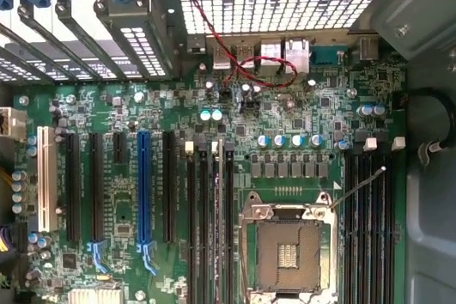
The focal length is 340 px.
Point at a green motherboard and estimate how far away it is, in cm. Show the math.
Location: (234, 151)
Endpoints: (29, 223), (404, 216)
Size in the image = sqrt((404 - 29)^2 + (223 - 216)^2) = 375 px
Actual size ≈ 30.8 cm
Distance = focal length * actual size / size in the image = 340 * 30.8 / 375 = 27.9 cm
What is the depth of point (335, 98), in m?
0.268
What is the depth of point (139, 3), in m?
0.169
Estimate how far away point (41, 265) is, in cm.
29.1
